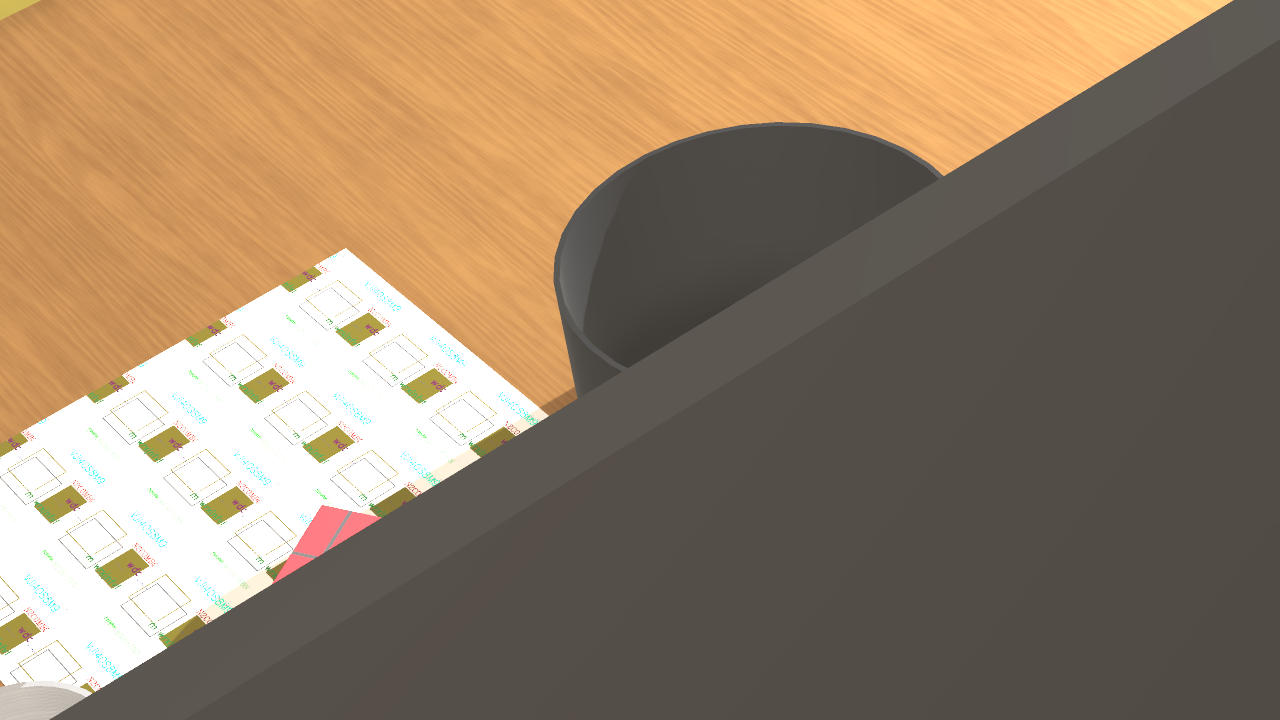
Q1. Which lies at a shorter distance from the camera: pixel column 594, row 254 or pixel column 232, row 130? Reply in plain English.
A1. Between pixel column 232, row 130 and pixel column 594, row 254, the nearer to the camera turns out to be pixel column 594, row 254.

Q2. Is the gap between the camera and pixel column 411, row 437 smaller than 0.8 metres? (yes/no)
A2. no

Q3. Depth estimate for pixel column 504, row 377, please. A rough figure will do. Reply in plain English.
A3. The camera sees pixel column 504, row 377 at a depth of 1.4 metres.

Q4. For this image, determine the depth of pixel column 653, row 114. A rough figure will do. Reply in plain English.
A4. The camera's distance to pixel column 653, row 114 comes out to 1.6 metres.

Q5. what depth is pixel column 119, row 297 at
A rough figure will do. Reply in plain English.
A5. The estimated depth of pixel column 119, row 297 from the camera is 1.5 metres.

